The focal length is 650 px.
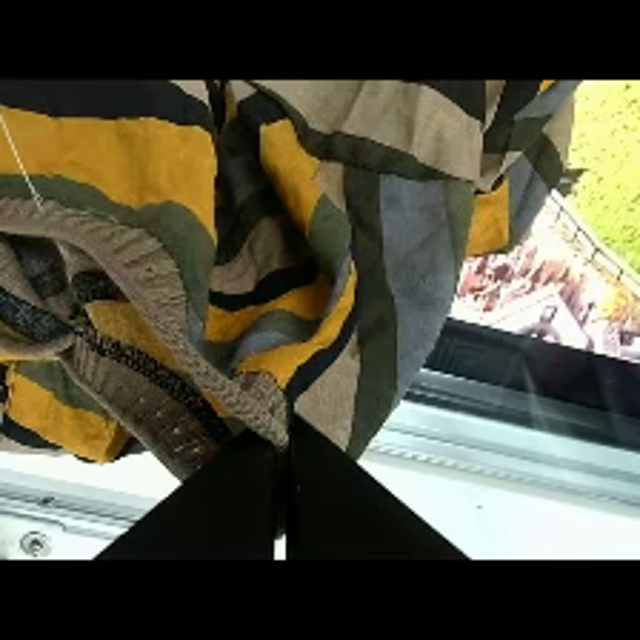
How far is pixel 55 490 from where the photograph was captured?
0.443 m

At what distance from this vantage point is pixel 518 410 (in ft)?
1.375

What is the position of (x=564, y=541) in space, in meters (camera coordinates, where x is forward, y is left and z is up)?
(0.456, -0.198, -0.130)

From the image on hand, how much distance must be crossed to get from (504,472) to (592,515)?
7.0cm

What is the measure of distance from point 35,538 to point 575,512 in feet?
1.221

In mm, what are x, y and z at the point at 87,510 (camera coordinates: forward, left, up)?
(449, 131, -107)

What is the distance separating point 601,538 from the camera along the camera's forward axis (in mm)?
453

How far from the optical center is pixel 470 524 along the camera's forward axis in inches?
17.76

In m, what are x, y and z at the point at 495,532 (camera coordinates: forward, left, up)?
(0.454, -0.151, -0.124)

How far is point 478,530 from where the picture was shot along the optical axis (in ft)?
1.487

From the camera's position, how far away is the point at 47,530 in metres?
0.456

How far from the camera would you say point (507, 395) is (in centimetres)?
41.6

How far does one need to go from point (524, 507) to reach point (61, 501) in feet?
1.034

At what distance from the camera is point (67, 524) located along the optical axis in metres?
0.454

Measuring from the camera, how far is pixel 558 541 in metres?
0.456
